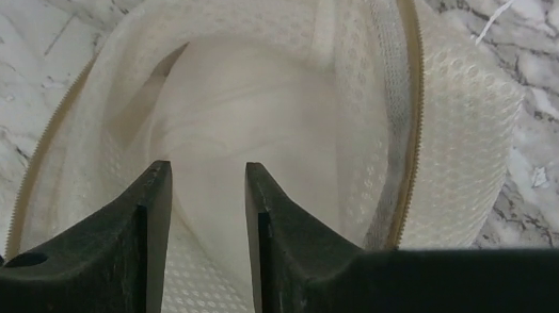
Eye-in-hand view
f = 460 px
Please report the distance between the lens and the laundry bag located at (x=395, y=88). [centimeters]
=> 14.2 cm
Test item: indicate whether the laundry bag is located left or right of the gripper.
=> right
